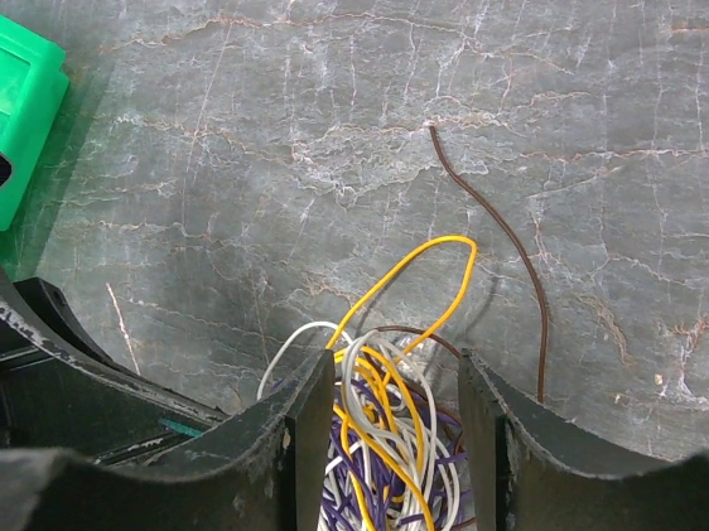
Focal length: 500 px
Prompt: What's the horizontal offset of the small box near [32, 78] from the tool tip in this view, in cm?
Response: 19.1 centimetres left

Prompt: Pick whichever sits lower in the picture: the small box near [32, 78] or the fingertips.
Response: the fingertips

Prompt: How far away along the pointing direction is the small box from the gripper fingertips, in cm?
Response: 17.7 centimetres

